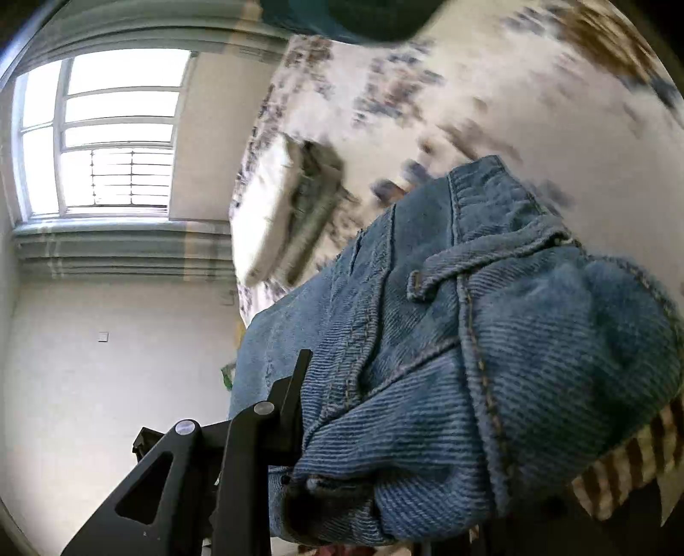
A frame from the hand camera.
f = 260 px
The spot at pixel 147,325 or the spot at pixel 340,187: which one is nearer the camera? The spot at pixel 340,187
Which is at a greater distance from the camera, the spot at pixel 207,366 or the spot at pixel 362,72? The spot at pixel 207,366
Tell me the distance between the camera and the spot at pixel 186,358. 1.87 metres
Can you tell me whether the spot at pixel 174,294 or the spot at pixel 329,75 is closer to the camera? The spot at pixel 329,75
